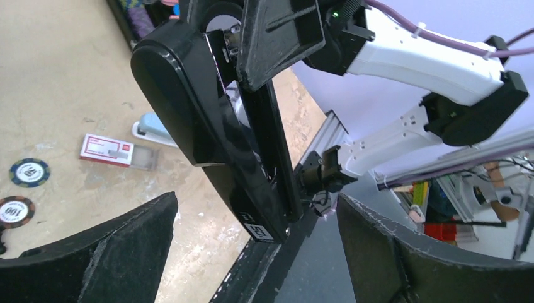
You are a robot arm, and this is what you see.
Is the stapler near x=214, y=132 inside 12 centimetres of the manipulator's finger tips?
Yes.
